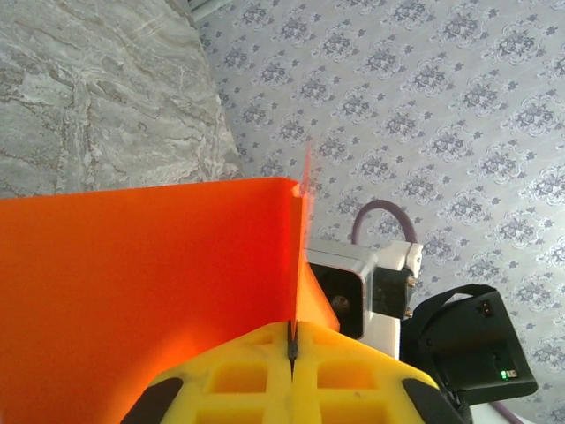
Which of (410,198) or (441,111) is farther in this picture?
(410,198)

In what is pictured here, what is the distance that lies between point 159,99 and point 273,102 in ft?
0.825

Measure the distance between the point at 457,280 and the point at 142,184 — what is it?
515 mm

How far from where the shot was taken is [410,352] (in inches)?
9.24

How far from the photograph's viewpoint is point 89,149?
0.359 metres

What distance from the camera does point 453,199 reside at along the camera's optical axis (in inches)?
22.28

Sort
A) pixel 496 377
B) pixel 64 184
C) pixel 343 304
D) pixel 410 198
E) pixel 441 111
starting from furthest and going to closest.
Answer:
pixel 410 198 > pixel 441 111 > pixel 64 184 > pixel 496 377 > pixel 343 304

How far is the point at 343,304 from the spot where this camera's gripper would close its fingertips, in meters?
0.081

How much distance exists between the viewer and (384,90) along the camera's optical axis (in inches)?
23.81

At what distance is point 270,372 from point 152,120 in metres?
0.460

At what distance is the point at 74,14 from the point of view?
388mm

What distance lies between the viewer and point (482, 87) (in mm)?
527

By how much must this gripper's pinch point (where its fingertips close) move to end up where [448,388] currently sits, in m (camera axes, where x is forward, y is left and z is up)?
(0.134, -0.106, -0.081)

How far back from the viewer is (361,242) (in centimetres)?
66.4

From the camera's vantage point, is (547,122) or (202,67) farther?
(202,67)

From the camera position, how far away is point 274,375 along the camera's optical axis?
2.48 inches

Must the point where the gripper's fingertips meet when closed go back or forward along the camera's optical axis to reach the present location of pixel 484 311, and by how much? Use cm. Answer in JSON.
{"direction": "forward", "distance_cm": 12.7}

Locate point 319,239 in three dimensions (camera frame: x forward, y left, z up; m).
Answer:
(0.181, -0.017, -0.014)

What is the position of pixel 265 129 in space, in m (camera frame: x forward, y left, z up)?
(0.692, 0.043, 0.166)

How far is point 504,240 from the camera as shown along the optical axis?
54.8cm

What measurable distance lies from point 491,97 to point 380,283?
49.4cm

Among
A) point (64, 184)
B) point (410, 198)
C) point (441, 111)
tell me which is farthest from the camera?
point (410, 198)

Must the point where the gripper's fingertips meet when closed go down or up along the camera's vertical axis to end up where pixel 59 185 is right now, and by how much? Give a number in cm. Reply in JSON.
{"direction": "up", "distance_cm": 6.1}

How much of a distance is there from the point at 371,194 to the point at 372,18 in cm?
30.6

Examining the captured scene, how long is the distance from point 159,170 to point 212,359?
1.367 ft

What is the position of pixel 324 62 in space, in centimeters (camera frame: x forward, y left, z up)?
(63.2, -6.9, 27.5)
